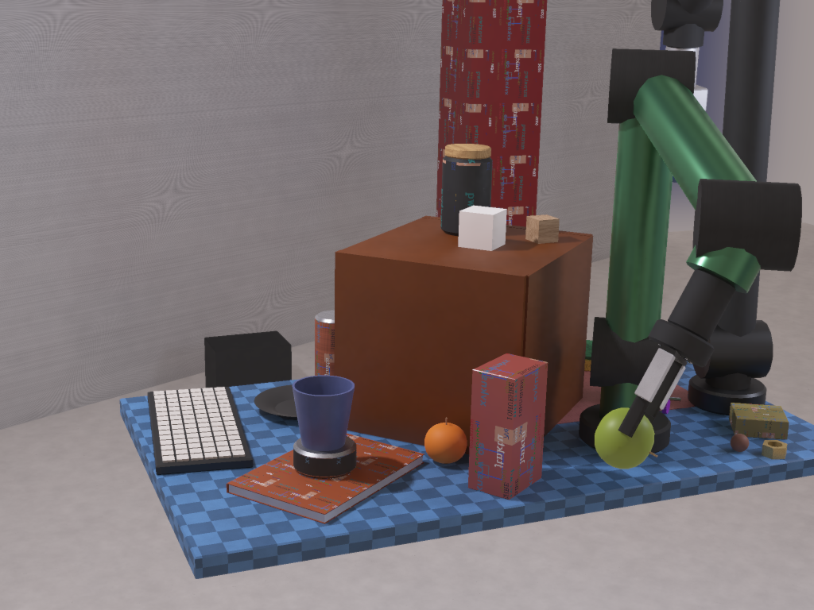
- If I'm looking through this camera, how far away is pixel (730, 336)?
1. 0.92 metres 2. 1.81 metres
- 2.
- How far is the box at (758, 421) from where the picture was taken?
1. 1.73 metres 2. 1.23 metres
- 1.
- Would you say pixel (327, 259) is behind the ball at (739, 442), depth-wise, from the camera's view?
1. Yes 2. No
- 1.
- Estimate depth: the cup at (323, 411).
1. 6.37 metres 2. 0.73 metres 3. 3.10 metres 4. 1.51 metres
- 4.
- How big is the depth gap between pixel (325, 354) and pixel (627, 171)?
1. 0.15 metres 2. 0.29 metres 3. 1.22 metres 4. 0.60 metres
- 2.
